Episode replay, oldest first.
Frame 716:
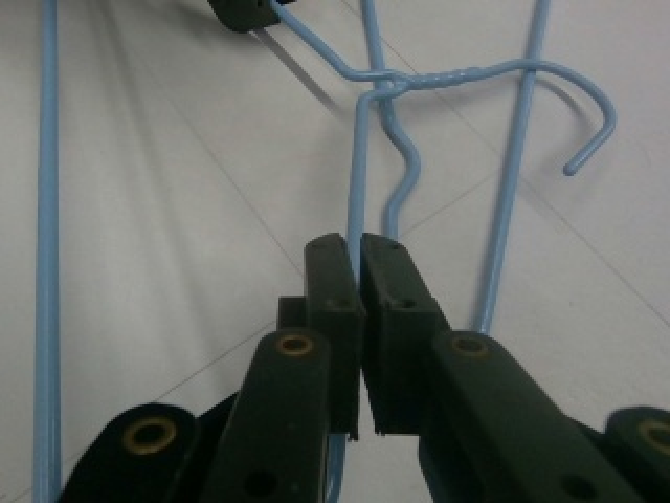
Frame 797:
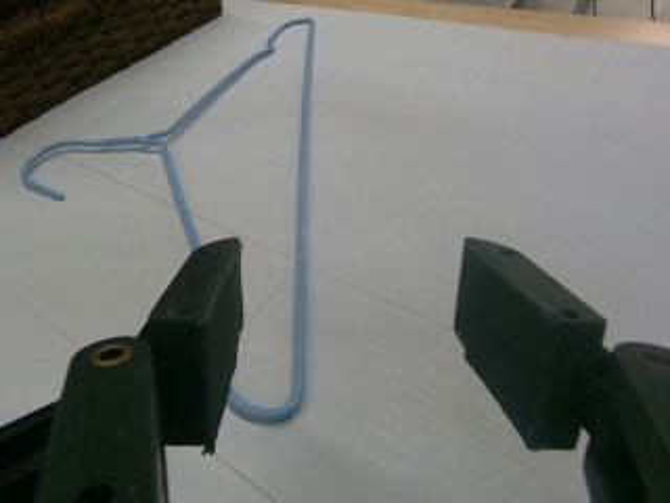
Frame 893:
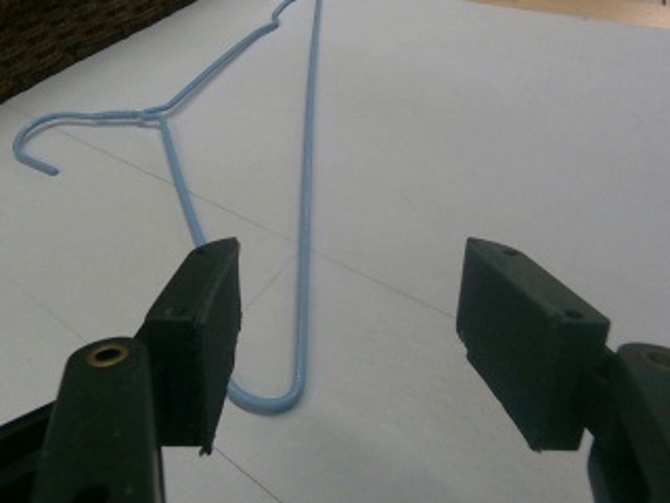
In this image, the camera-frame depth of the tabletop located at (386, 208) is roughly 23.0 cm.
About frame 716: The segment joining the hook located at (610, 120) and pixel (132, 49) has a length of 19.7 cm.
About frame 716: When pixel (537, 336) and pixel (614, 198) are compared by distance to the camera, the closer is pixel (537, 336).
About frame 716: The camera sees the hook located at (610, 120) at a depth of 19.1 cm.
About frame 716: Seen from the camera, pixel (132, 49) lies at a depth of 17.9 cm.
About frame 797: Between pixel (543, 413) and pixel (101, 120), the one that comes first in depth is pixel (543, 413).
